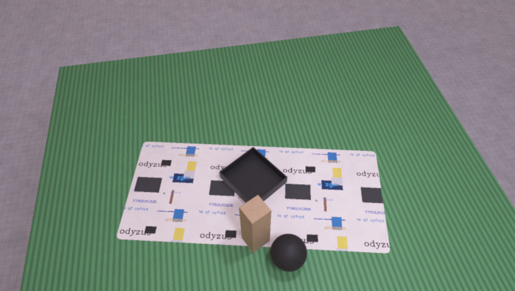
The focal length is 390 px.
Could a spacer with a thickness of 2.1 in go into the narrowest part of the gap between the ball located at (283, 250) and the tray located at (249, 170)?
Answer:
yep
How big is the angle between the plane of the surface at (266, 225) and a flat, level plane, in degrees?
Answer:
90°
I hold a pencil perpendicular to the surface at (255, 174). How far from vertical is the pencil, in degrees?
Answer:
0°
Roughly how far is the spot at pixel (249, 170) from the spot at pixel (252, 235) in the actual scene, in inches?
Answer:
8.1 in
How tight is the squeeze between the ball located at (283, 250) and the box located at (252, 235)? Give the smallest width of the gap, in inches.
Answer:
0.6 in
